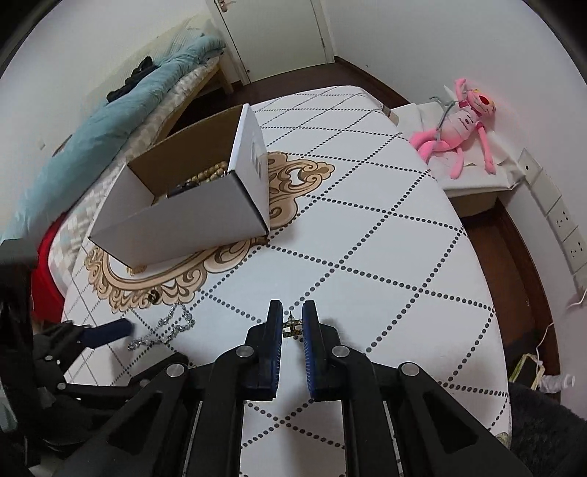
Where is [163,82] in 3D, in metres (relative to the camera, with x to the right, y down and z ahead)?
(-0.559, -0.729, 0.660)

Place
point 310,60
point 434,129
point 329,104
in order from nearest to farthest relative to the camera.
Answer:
point 329,104 < point 434,129 < point 310,60

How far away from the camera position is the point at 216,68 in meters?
1.264

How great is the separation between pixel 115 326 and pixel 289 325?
15.6cm

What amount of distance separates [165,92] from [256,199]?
0.942m

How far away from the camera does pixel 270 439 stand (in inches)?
4.15

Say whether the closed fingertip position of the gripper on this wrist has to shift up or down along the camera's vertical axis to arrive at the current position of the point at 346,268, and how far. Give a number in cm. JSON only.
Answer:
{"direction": "up", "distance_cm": 2.4}

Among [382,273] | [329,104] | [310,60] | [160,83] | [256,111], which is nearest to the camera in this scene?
[382,273]

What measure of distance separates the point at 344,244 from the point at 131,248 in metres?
0.195

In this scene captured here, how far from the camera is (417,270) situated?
0.138 metres

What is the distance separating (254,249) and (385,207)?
111 millimetres

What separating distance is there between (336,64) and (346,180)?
217.0 centimetres

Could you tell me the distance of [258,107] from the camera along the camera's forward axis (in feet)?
1.075

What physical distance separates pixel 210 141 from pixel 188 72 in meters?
1.213

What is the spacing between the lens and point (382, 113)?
239 millimetres

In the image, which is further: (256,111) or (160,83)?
(160,83)

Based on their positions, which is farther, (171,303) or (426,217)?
(171,303)

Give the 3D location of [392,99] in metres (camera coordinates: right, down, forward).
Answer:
(0.575, -0.853, 0.989)

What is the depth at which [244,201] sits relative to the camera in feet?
0.485

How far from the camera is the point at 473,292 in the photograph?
0.116 metres

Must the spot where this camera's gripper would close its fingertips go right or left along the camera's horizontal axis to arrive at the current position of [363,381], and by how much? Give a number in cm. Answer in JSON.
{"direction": "right", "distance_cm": 2.0}

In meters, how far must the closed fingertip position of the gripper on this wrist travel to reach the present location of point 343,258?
0.054

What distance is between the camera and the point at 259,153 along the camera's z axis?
0.193 meters

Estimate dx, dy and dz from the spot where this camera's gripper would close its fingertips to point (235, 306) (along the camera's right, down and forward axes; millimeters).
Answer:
(-43, 6, 30)

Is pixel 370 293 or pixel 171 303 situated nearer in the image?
pixel 370 293

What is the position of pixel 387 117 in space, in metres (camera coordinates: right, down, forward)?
(0.120, -0.166, 0.232)

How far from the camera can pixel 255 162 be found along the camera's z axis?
177mm
